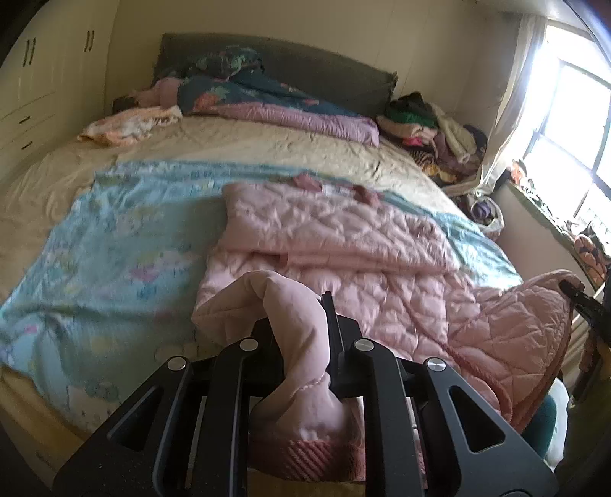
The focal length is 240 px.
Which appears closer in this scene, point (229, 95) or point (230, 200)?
point (230, 200)

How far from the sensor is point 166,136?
74.5cm

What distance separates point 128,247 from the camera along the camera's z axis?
314 millimetres

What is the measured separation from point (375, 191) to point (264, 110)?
31.28 inches

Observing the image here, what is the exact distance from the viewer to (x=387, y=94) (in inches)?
69.73

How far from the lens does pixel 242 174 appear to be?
1.846 ft

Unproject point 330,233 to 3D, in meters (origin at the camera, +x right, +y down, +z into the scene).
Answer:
(0.040, -0.015, 0.359)

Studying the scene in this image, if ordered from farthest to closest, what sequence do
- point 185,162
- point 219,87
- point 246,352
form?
point 219,87
point 185,162
point 246,352

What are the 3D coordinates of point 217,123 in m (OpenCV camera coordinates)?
(-0.424, -0.580, 0.986)

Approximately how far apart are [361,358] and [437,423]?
3.6 centimetres

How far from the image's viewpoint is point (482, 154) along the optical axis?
1.570 meters

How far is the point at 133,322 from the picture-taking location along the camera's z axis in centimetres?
22.0

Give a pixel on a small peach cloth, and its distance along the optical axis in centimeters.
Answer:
(130,124), 67.6 centimeters

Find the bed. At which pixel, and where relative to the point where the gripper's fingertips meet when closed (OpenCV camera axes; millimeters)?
[237, 142], offset (-256, -416, 677)

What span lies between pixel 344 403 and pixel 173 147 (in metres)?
0.849

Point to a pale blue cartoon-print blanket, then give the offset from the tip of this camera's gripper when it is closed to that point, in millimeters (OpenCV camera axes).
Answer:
(115, 249), offset (-320, -24, 171)

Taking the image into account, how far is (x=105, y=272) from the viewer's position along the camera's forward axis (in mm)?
261

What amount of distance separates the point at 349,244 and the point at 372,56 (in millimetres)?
2308

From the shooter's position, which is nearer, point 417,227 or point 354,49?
point 417,227

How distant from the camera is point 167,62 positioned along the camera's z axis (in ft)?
4.090
